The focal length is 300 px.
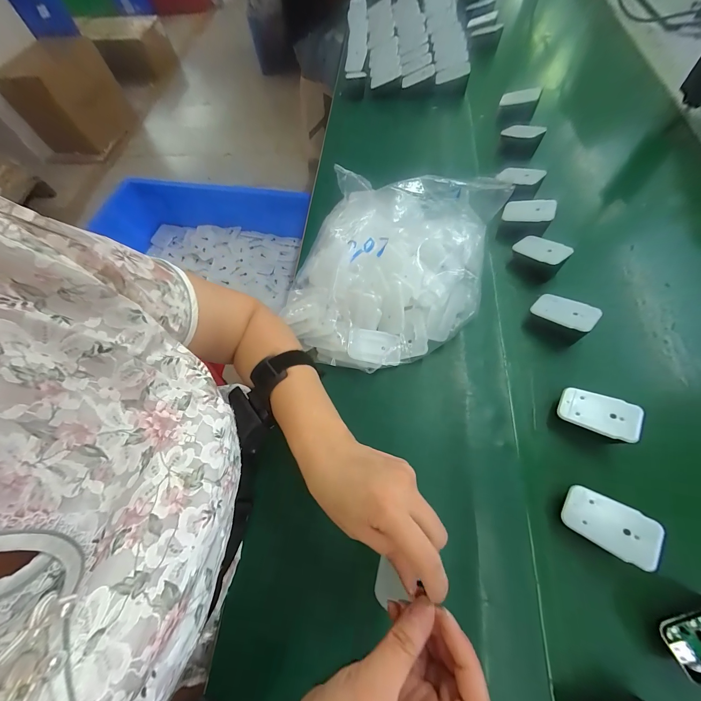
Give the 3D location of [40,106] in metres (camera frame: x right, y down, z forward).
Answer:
(-1.474, -1.160, 1.422)

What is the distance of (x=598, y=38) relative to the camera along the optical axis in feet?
2.586

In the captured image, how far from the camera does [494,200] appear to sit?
1.465 ft

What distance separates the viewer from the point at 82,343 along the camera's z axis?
0.169 meters

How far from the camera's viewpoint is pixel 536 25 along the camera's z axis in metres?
1.082

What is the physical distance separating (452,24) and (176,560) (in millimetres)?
1027

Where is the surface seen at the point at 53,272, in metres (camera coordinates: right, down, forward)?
(-0.157, -0.041, 0.159)

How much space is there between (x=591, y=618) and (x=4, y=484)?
43.2cm

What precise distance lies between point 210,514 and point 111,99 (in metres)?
2.290

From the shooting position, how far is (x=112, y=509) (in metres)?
0.161

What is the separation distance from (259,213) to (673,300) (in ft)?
2.670

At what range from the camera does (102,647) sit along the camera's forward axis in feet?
0.501

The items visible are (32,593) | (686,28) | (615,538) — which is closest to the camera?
(32,593)

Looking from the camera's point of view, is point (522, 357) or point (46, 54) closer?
point (522, 357)

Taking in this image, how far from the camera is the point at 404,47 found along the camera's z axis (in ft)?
2.149

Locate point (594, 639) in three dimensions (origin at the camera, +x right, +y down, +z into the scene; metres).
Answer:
(0.217, 0.256, 0.266)

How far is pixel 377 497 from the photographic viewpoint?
0.650ft

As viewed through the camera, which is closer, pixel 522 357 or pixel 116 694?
pixel 116 694

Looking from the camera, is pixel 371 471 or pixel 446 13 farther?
pixel 446 13

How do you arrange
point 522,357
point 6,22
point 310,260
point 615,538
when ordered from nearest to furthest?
point 615,538 < point 522,357 < point 310,260 < point 6,22

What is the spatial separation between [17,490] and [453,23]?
1019mm

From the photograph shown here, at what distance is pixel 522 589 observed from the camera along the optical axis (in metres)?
0.281

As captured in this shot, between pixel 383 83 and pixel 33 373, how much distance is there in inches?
30.32
